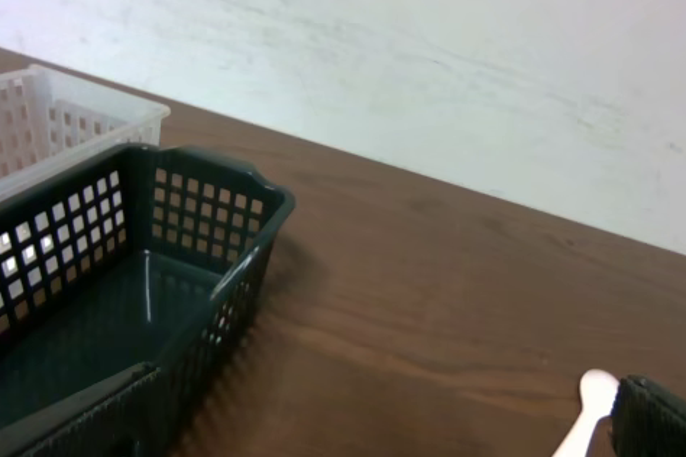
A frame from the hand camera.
The white basket near (20, 122) is the target. How far do I shift sideways and vertically to align, in centimeters?
Aligning the claw with the white basket near (20, 122) in the gripper's own frame takes 28.5 cm left and 0.1 cm up.
The white plastic spoon near (570, 456) is the target. How far do I shift sideways and vertically to align, in centimeters?
Aligning the claw with the white plastic spoon near (570, 456) in the gripper's own frame takes 11.9 cm right and 18.7 cm down.
how far the black basket near (97, 278) from gripper fingers
Use centimeters.
The Euclidean distance from the gripper fingertips to the black basket near (97, 278) is 29.5 cm.
